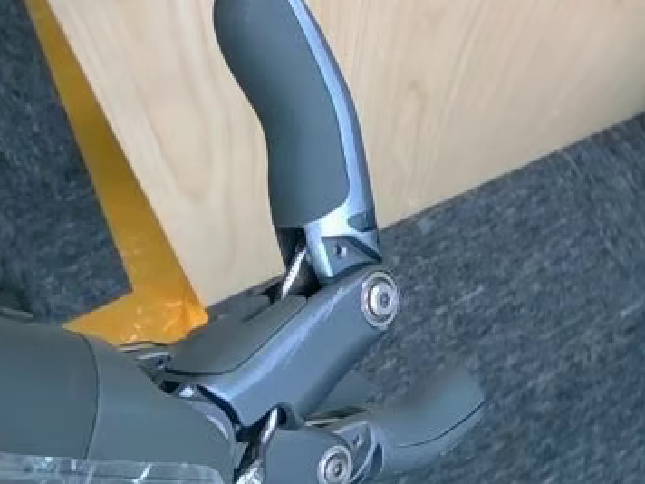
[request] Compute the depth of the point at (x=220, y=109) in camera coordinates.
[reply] The camera is 43.1 cm from the point at (x=220, y=109).
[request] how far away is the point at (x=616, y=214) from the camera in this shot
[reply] Roughly 83.4 cm.
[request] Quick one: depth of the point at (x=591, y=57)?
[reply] About 62.9 cm from the camera.
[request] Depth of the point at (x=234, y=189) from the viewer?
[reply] Depth: 54.5 cm.
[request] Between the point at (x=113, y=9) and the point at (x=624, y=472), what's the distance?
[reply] 66.4 cm or so.
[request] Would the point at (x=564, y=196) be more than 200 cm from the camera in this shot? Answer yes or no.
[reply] no
